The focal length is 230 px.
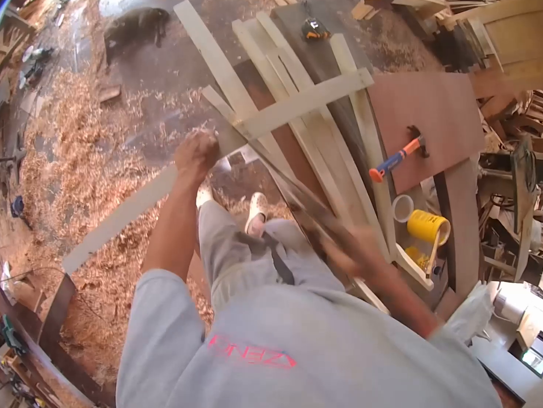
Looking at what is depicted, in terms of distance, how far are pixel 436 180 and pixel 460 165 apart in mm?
150

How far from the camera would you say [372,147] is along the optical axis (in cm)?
56.7

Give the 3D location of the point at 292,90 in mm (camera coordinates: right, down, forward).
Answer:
(50, -288, 521)

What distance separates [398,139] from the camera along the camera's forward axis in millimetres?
626

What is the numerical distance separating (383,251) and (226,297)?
0.478m

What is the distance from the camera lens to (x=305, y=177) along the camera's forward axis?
634 millimetres

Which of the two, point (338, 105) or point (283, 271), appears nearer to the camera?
point (283, 271)

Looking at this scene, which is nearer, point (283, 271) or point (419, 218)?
point (283, 271)

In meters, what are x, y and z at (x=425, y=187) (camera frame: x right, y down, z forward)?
(0.810, -0.096, 0.999)

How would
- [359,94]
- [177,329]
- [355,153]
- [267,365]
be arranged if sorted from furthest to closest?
[355,153] > [359,94] > [177,329] > [267,365]

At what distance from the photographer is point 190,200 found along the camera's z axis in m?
0.413

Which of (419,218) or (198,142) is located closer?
(198,142)

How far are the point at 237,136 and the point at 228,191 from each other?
950 mm

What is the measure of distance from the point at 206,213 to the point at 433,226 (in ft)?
2.425

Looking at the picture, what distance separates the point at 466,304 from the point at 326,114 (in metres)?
1.260

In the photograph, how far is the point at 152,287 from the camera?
0.855ft

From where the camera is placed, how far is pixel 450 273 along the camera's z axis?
2.743 ft

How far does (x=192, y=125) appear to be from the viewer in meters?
1.301

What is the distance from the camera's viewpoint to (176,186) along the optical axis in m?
0.407

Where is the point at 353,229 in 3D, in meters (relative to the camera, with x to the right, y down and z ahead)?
(0.240, 0.072, 0.630)

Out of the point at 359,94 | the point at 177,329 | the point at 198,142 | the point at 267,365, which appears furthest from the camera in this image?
the point at 359,94

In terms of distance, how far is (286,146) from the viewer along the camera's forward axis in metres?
0.620

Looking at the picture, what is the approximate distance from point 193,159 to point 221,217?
0.265 meters
